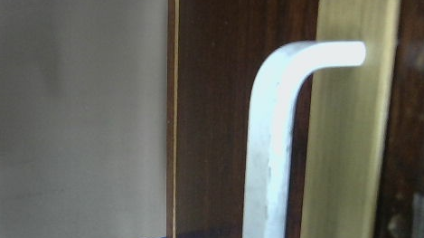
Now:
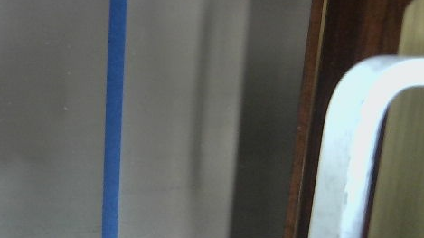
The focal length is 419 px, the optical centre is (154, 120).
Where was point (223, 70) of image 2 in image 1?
[75, 68]
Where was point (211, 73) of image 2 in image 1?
[60, 73]
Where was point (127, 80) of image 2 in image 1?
out of view
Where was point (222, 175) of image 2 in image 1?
[88, 177]
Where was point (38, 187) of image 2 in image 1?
out of view
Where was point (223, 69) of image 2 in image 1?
[74, 67]
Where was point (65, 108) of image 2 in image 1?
out of view
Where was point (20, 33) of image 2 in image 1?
out of view
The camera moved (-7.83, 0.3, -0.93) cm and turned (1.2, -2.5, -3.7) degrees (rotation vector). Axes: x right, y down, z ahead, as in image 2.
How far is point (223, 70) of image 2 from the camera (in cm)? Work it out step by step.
Same point in image 1: (75, 68)
Lens distortion: small
With the camera's turn undone = (75, 68) rotated by (-1.2, 2.5, 3.7) degrees = (97, 73)
Parallax in x = 97 - 223 = -126 px
Pixels from centre = 97 - 154 = -57 px
Depth = (focal length * move right - pixels from centre * move ahead) / parallax = (419 * (-7.83) - (-57) * (-0.93)) / (-126) = (-3280.77 - 53.01) / (-126) = -3333.78 / (-126) = 26.5 cm
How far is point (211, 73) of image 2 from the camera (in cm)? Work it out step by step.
Same point in image 1: (60, 73)
Lens distortion: small
With the camera's turn undone = (60, 73) rotated by (-1.2, 2.5, 3.7) degrees = (82, 77)
Parallax in x = 82 - 211 = -129 px
Pixels from centre = 82 - 154 = -72 px
Depth = (focal length * move right - pixels from centre * move ahead) / parallax = (419 * (-7.83) - (-72) * (-0.93)) / (-129) = (-3280.77 - 66.96) / (-129) = -3347.73 / (-129) = 26.0 cm
